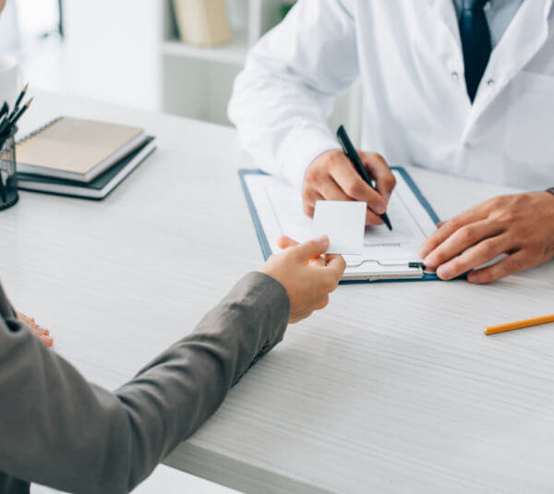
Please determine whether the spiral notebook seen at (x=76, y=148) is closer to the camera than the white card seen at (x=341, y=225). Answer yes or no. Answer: No
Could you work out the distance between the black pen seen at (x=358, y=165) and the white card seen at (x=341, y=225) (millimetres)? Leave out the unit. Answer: 132
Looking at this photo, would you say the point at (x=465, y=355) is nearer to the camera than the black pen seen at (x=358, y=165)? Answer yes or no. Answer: Yes
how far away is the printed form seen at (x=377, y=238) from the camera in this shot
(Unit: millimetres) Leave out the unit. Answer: 1108
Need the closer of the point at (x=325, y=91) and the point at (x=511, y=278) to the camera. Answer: point at (x=511, y=278)
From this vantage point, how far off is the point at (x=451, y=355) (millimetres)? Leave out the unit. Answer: 940
